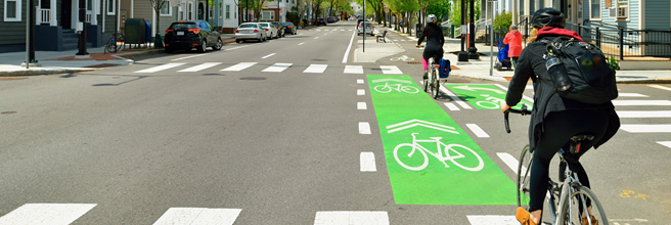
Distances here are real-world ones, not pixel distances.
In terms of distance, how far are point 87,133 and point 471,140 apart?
17.5 feet

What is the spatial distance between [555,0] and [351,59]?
448 inches

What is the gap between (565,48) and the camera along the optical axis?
351cm

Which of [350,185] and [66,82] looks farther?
[66,82]

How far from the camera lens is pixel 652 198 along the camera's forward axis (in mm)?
5527

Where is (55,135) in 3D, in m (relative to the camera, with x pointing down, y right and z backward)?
(0.31, -3.82, -8.32)

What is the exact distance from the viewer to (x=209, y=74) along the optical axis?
56.6 feet

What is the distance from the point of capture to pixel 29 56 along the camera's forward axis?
18.8m

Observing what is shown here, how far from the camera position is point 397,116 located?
10.6 meters

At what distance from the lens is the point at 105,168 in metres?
6.54

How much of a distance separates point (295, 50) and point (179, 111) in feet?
65.6

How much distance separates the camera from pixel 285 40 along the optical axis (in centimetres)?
4475

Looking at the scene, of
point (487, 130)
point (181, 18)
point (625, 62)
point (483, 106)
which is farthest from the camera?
point (181, 18)

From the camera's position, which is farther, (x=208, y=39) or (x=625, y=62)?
(x=208, y=39)

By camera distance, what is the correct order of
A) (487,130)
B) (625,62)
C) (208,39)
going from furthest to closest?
(208,39) > (625,62) > (487,130)

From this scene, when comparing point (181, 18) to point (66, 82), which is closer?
point (66, 82)

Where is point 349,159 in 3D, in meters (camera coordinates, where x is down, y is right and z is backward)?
(0.54, 0.16, -7.12)

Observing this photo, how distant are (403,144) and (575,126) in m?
4.52

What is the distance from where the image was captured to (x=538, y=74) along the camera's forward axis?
375 centimetres

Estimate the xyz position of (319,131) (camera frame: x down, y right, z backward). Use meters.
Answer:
(0.28, -0.23, -8.89)

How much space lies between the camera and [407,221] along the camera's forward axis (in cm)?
488

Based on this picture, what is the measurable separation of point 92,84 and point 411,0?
146 ft

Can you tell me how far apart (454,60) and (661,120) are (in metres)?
14.3
